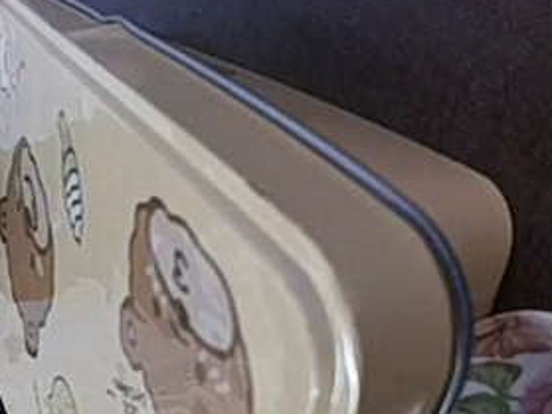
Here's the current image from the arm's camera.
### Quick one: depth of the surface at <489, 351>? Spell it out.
ten centimetres

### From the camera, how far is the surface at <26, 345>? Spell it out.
sixteen centimetres

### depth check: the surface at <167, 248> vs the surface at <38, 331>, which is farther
the surface at <38, 331>

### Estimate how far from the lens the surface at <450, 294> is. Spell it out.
seven centimetres

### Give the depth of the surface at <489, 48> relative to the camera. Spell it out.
twelve centimetres

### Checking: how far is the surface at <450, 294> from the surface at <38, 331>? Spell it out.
eleven centimetres

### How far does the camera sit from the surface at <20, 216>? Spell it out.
sixteen centimetres

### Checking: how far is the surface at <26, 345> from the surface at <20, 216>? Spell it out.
three centimetres

